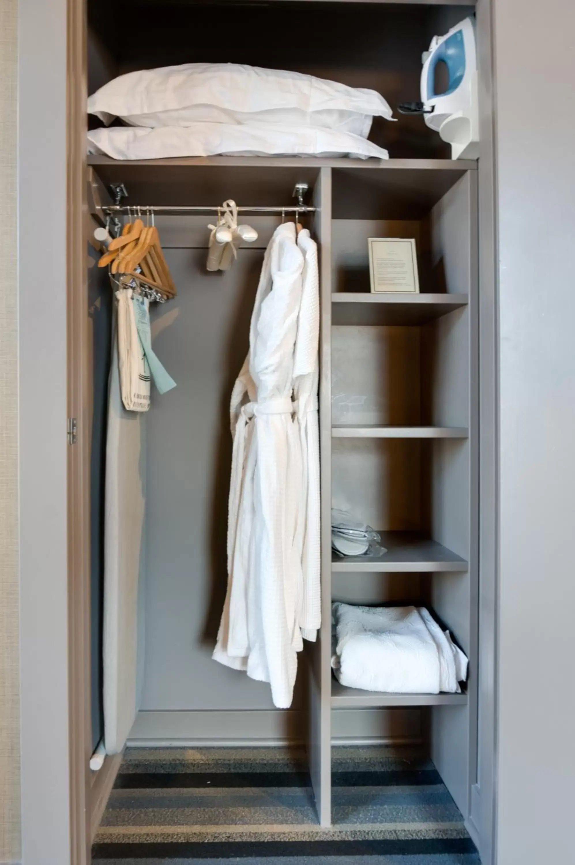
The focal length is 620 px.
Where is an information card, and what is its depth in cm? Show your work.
Location: (392, 265)
Opposite edges: (382, 237), (404, 292)
Span in pixels = √((404 − 382)² + (292 − 237)²) = 59 px
True span ≈ 14.7 cm
Depth = focal length × true span / span in pixels = 620 × 14.7 / 59 = 154.5 cm
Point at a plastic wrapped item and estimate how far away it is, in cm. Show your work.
Location: (353, 535)
Opposite edges: (331, 520), (381, 554)
Span in pixels = √((381 − 331)² + (554 − 520)²) = 60 px
True span ≈ 14.9 cm
Depth = focal length × true span / span in pixels = 620 × 14.9 / 60 = 154.0 cm
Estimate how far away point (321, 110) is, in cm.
137.7
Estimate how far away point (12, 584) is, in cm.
121.9
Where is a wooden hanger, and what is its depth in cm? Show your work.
Location: (151, 261)
Opposite edges: (140, 239), (172, 297)
Span in pixels = √((172 − 140)² + (297 − 239)²) = 66 px
True span ≈ 15.7 cm
Depth = focal length × true span / span in pixels = 620 × 15.7 / 66 = 147.5 cm
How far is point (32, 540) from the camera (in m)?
1.195
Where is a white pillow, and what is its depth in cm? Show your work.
Location: (236, 99)
Opposite edges: (93, 94), (389, 107)
Span in pixels = √((389 − 93)² + (107 − 94)²) = 296 px
True span ≈ 65.2 cm
Depth = focal length × true span / span in pixels = 620 × 65.2 / 296 = 136.6 cm
